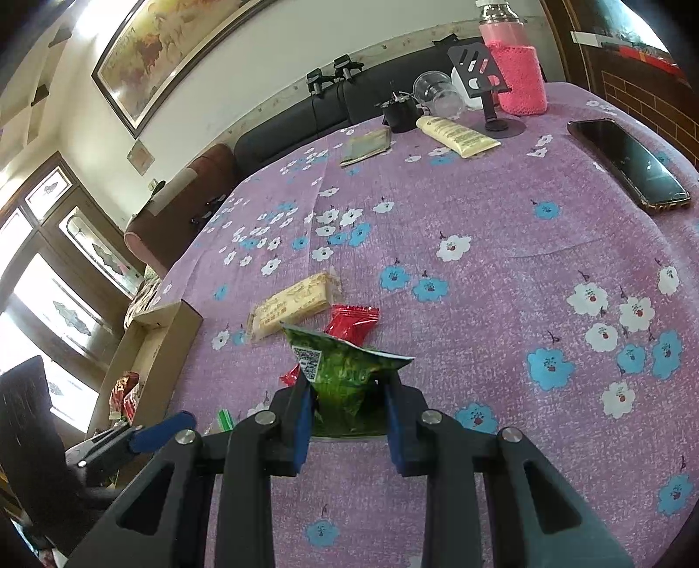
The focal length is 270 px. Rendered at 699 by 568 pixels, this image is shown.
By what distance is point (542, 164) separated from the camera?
0.585 ft

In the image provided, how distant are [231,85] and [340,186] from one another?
5.625ft

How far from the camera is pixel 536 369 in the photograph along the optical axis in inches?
4.07

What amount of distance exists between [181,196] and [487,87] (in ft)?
5.04

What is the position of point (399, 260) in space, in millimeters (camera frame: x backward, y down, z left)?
(-193, -26, -38)

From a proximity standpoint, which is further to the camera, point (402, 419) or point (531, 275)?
point (531, 275)

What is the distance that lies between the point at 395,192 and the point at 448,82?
265mm

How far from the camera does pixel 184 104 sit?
131.6 centimetres

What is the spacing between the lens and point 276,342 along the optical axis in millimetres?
203

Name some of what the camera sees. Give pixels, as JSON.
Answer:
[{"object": "phone", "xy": [629, 166]}]

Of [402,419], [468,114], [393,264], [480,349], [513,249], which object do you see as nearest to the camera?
[402,419]

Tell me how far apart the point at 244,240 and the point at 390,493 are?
359 millimetres

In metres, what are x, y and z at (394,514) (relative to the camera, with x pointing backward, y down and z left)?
(-0.093, 0.102, -0.021)

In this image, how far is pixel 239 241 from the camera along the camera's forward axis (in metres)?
0.37

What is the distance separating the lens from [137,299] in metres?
2.05

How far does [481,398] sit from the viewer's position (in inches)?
4.37

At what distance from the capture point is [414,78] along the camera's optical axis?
950 millimetres

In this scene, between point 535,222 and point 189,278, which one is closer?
point 535,222
